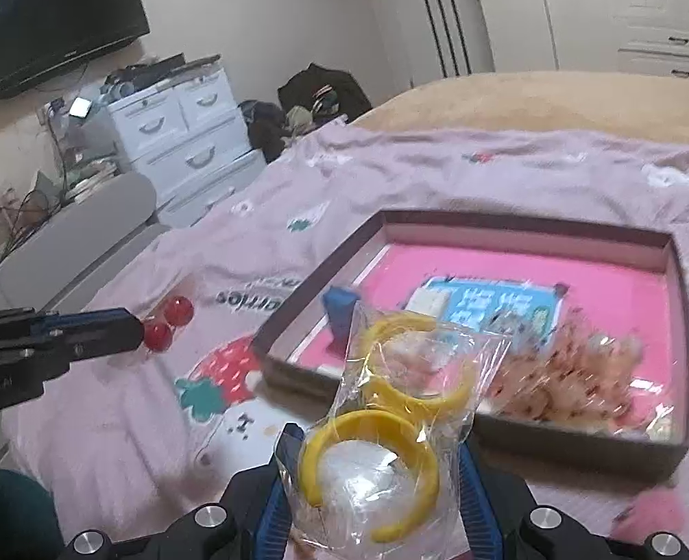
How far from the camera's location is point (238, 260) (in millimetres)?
518

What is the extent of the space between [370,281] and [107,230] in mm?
1092

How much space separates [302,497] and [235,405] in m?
0.232

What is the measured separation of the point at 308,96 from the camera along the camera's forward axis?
7.286 feet

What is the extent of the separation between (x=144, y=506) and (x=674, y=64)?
287.9 centimetres

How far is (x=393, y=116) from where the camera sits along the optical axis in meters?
1.088

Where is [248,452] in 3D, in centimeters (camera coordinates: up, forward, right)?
(-11.7, 26.8, -6.8)

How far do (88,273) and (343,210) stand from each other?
0.995 m

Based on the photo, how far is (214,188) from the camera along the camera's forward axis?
156.1cm

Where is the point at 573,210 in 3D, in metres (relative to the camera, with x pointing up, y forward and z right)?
(0.082, 0.404, 0.244)

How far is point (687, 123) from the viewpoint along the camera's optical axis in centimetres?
64.1

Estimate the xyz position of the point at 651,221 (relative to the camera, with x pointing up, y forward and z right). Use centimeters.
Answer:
(7.3, 35.2, 31.6)

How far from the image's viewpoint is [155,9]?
4.978 feet

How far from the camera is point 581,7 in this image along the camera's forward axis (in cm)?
179.6

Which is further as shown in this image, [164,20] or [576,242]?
[164,20]

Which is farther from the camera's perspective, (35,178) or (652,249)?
(35,178)

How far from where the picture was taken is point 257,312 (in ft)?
1.376

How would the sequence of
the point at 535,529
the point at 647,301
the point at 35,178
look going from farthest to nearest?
the point at 35,178
the point at 647,301
the point at 535,529

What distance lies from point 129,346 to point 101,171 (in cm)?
133.9

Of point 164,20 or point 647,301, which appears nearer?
point 647,301

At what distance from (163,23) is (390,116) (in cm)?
134.0

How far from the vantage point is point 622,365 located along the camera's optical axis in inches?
8.00

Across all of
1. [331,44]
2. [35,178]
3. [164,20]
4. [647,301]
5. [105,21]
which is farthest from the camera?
[331,44]
